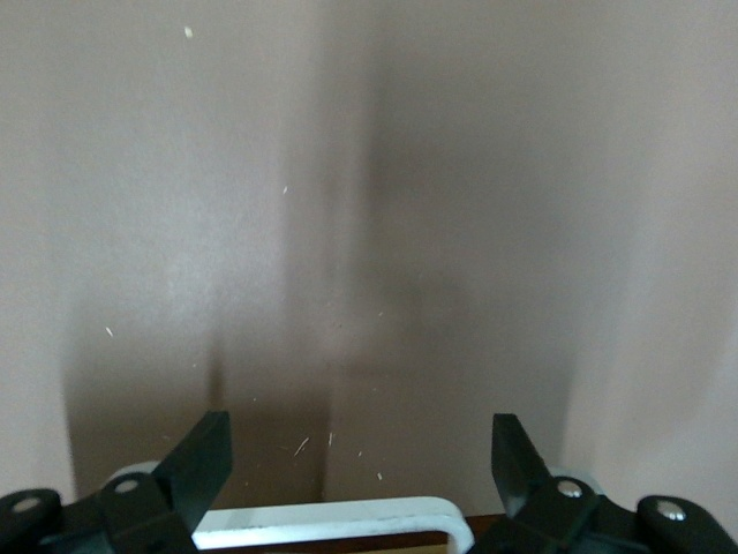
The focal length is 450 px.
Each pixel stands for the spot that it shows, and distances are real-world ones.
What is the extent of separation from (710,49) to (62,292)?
0.466 meters

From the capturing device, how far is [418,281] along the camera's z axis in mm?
315

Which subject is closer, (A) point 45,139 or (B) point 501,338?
(A) point 45,139

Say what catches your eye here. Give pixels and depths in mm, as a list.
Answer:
- white handle (346, 521): 178 mm

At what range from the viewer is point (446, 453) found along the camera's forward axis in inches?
13.64

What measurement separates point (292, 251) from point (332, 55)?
125mm

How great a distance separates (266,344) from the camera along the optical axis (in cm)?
30.7

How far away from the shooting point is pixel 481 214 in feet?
1.023

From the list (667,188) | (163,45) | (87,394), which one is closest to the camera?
(163,45)

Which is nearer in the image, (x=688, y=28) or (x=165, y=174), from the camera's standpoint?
(x=165, y=174)

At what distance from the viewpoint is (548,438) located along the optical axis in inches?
14.09

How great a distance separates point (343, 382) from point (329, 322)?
4.6cm

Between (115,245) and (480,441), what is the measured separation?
29.5 cm

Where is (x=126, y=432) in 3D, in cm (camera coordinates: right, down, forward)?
(-16.9, 10.3, 30.4)

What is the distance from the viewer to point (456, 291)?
32.1 centimetres

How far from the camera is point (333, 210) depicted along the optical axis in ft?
0.972

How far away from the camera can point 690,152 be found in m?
0.325

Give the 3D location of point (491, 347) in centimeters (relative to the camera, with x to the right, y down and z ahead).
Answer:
(8.9, 4.9, 33.4)
